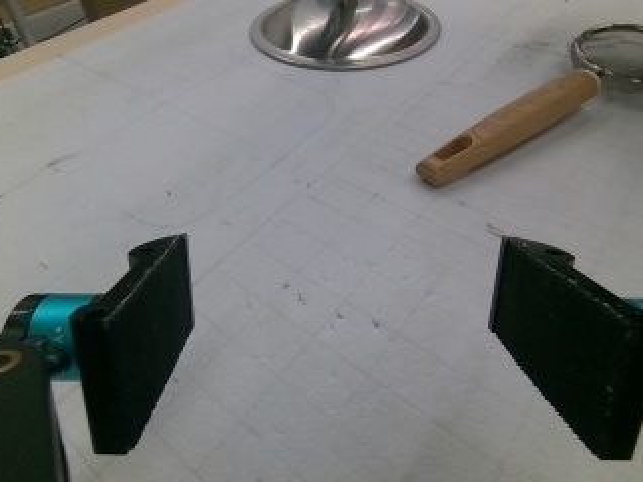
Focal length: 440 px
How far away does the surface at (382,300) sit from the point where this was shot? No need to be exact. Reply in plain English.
18 centimeters, roughly.

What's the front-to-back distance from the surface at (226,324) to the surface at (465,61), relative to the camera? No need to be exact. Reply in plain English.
The surface at (465,61) sits 15 centimeters further back.

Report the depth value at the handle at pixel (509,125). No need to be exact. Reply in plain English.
About 23 centimeters.

